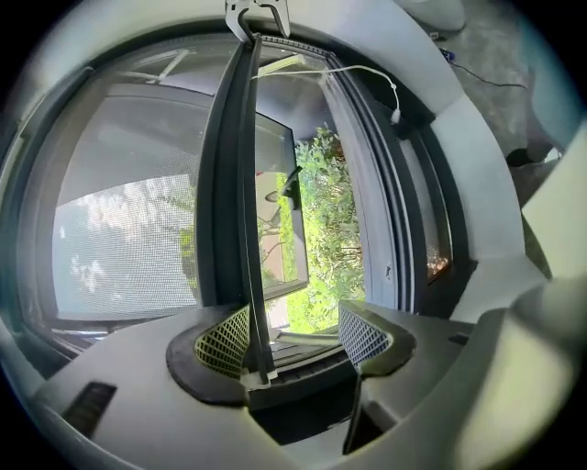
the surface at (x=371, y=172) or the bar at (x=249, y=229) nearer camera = bar at (x=249, y=229)
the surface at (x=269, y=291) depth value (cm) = 39.9
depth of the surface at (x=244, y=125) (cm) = 12.1
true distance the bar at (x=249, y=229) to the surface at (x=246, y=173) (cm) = 5.2
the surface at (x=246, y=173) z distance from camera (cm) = 11.8
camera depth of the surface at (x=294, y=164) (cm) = 52.1
